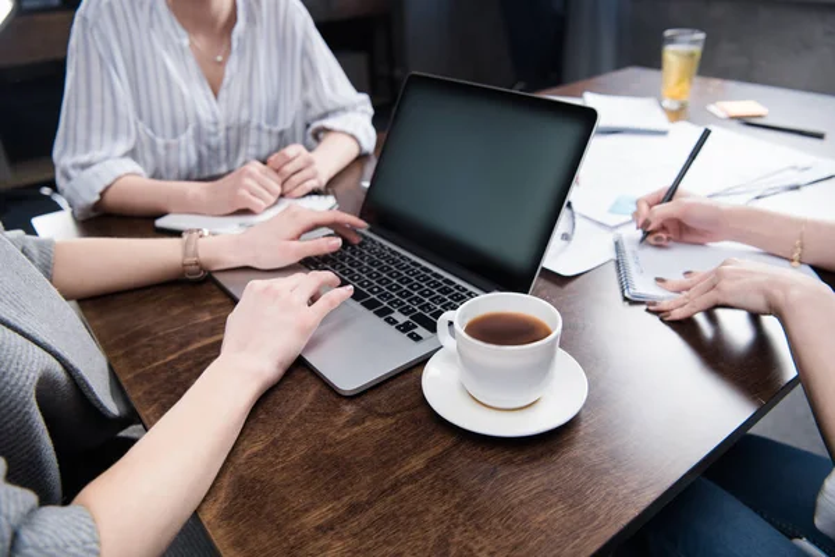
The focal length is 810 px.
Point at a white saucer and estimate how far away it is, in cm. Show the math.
Position in the image: (504, 419)
Opposite edges: (423, 394), (583, 403)
Span in the image = √((583 - 423)² + (403 - 394)²) = 160 px
True span ≈ 13.4 cm
Depth = focal length × true span / span in the image = 810 × 13.4 / 160 = 67.8 cm
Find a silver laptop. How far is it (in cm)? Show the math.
Position in the image: (443, 222)
Opposite edges: (317, 372), (546, 99)
Span in the image = √((546 - 317)² + (372 - 99)²) = 356 px
True span ≈ 36.6 cm
Depth = focal length × true span / span in the image = 810 × 36.6 / 356 = 83.3 cm
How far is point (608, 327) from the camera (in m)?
0.781
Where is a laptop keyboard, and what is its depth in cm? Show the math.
Position in the image: (394, 286)
Opposite edges: (304, 259), (457, 308)
Span in the image = √((457 - 304)² + (308 - 259)²) = 161 px
True span ≈ 16.6 cm
Depth = focal length × true span / span in the image = 810 × 16.6 / 161 = 83.5 cm
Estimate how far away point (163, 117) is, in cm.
124.0
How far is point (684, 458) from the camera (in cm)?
63.6
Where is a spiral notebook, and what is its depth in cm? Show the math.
Position in the image: (677, 263)
Opposite edges: (618, 268), (807, 265)
Span in the image = √((807 - 618)² + (268 - 265)²) = 189 px
True span ≈ 20.6 cm
Depth = focal length × true span / span in the image = 810 × 20.6 / 189 = 88.3 cm
